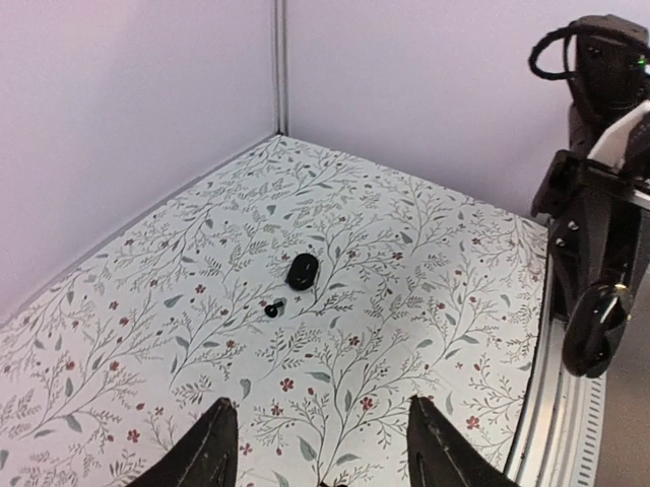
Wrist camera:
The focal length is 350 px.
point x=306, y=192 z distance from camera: 68 centimetres
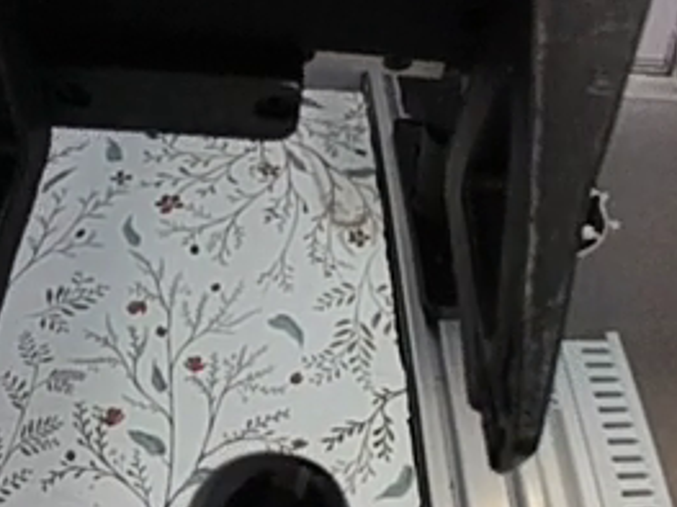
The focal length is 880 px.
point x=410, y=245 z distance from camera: 56 centimetres
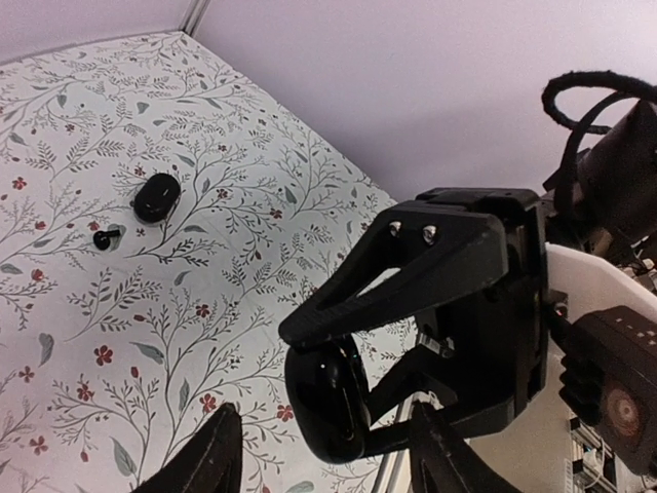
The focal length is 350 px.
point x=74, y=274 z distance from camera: 25 centimetres
